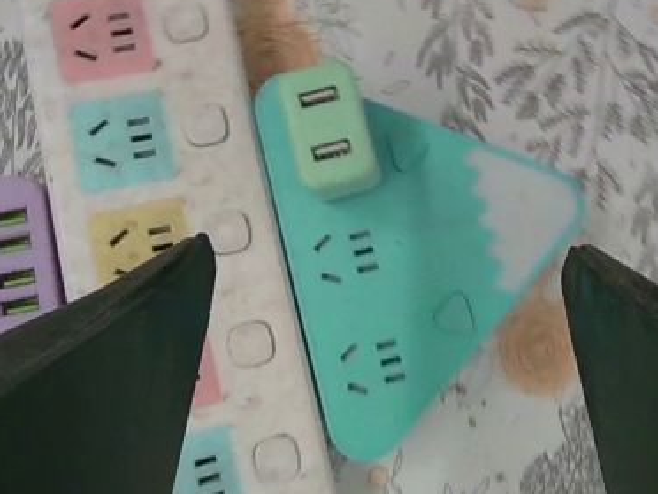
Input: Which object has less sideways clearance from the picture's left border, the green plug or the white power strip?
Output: The white power strip.
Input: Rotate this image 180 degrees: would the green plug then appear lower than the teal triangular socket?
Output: Yes.
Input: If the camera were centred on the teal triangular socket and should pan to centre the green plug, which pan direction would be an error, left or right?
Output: Right.
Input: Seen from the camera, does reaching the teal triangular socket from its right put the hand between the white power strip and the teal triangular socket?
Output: No.
